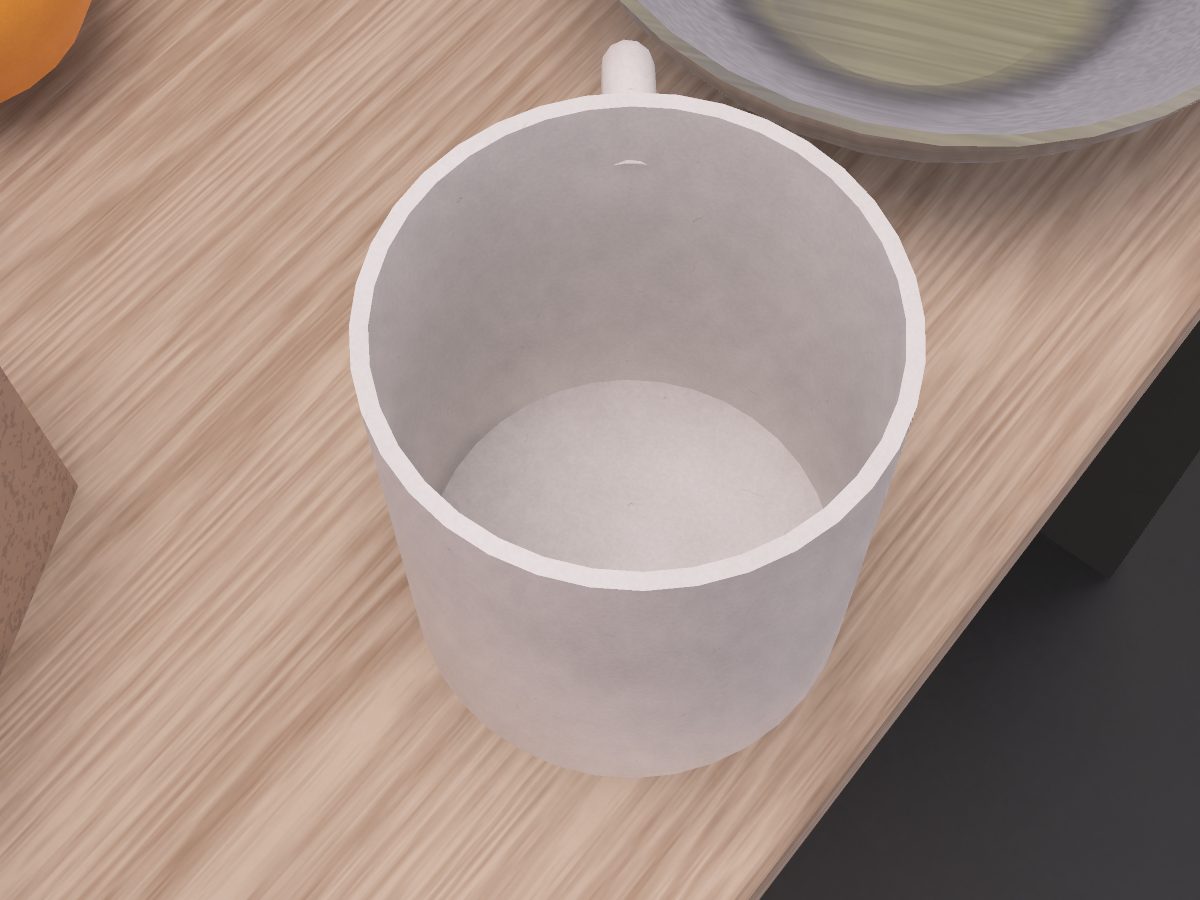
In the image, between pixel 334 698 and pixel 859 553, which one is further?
pixel 334 698

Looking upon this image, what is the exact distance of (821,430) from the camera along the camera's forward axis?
34.0cm

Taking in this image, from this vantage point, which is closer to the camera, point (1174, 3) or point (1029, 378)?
point (1029, 378)

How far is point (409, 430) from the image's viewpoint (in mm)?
317

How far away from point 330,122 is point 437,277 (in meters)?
0.123

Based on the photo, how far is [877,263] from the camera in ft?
0.915

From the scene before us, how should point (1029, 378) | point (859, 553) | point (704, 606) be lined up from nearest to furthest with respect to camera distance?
point (704, 606) < point (859, 553) < point (1029, 378)

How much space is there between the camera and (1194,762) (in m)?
1.271

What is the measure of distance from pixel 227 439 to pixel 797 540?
0.535 ft

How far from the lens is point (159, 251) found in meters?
0.391

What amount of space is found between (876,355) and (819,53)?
144 millimetres

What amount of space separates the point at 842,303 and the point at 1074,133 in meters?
0.078

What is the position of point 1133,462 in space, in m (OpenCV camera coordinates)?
(0.375, 0.009, 1.196)

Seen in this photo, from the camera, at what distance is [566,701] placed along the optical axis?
29.8cm

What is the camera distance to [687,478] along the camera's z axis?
36.0 centimetres

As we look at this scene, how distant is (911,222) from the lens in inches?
15.52

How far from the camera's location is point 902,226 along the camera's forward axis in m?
0.394

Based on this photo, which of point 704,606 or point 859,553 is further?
point 859,553

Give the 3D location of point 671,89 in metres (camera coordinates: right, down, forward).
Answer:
(0.017, -0.087, 0.412)

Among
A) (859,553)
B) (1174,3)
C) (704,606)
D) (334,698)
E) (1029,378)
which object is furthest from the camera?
(1174,3)

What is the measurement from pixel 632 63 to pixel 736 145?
0.030 meters

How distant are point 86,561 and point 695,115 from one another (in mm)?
164

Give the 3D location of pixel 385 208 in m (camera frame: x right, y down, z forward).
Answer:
(-0.050, -0.056, 0.397)
